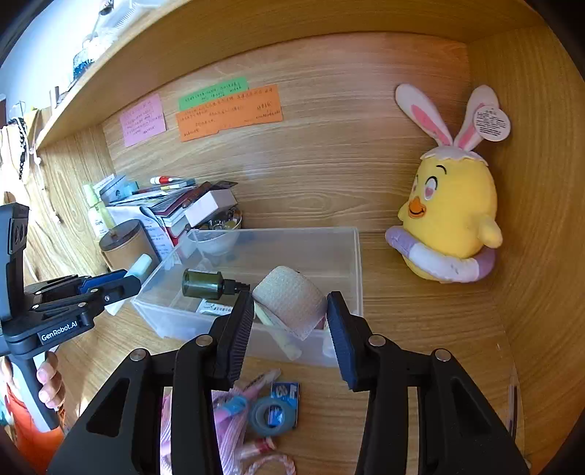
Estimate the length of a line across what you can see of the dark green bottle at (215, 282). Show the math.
Actual size ~ 3.8 cm
Opposite edges: (214, 300), (216, 272)
Apparent size = sqrt((216 - 214)**2 + (300 - 272)**2) = 28 px
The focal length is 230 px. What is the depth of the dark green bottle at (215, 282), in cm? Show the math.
Distance from the camera = focal length * actual size / apparent size = 230 * 3.8 / 28 = 31.2 cm
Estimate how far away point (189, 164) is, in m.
0.403
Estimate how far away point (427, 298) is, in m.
0.251
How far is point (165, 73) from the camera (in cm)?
27.4
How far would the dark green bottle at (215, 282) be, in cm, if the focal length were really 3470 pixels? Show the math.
Distance from the camera = focal length * actual size / apparent size = 3470 * 3.8 / 28 = 470.9 cm
